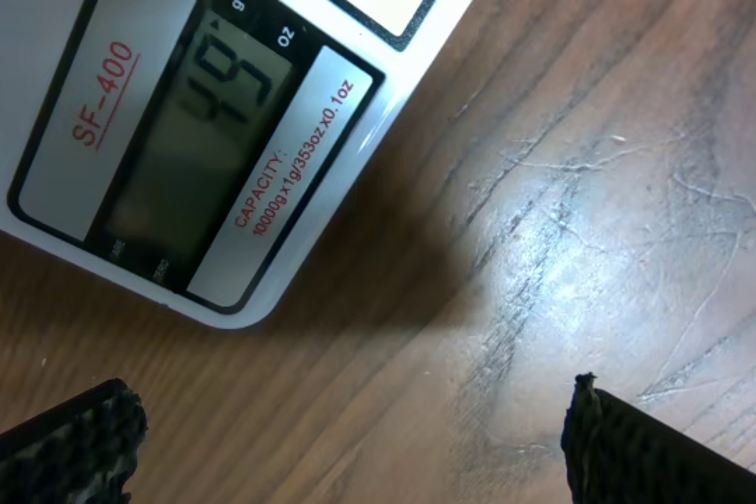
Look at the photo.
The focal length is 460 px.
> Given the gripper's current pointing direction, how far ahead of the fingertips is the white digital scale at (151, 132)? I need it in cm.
Around 2.6cm
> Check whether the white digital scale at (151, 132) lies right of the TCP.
No
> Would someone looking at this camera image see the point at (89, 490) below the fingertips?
Yes
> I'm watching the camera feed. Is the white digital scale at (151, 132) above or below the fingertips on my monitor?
Above
